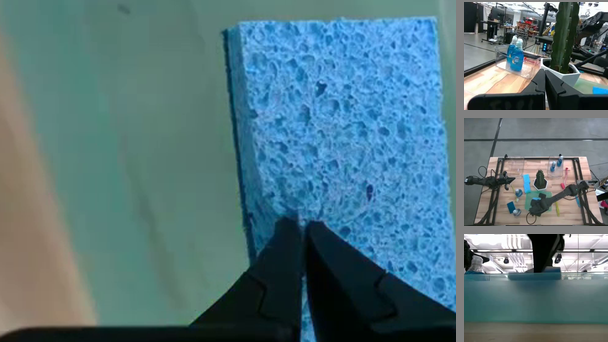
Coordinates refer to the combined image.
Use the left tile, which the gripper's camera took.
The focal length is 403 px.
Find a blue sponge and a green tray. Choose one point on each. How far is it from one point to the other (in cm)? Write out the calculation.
Blue sponge: at (355, 141), depth ≈ 11.4 cm
Green tray: at (115, 141), depth ≈ 17.5 cm
Difference across the image ≈ 9.2 cm
Depth difference = 17.5 - 11.4 = 6.1 cm
Distance = √(difference across the image² + depth difference²) = √(9.2² + 6.1²) = 11.0 cm
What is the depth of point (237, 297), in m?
0.066
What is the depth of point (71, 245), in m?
0.175
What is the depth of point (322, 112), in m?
0.112
